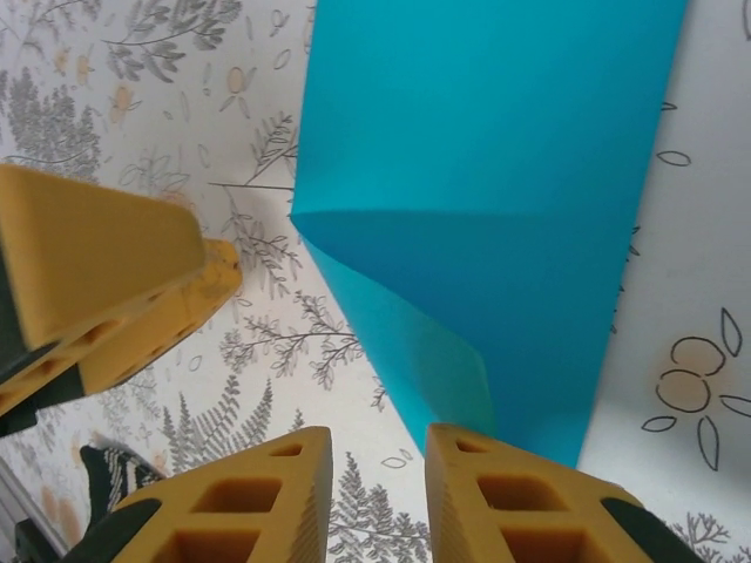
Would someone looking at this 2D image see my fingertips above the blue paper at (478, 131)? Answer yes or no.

No.

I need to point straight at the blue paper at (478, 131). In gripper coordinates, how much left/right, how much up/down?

0.025 m right / 0.054 m up.

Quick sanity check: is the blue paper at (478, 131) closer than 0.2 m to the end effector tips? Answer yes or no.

Yes.

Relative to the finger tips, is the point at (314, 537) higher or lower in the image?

Lower.

